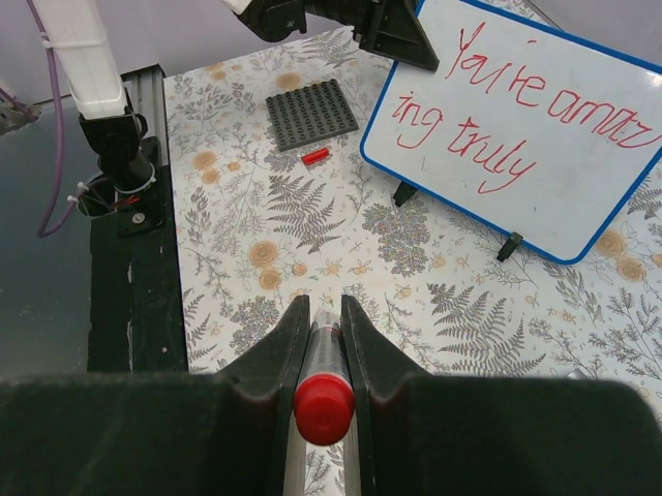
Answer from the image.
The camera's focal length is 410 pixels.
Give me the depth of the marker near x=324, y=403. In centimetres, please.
7.0 cm
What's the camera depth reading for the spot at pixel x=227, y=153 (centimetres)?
65.0 cm
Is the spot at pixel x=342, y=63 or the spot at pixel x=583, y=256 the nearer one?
The spot at pixel x=583, y=256
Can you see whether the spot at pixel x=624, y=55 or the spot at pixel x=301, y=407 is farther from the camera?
The spot at pixel x=624, y=55
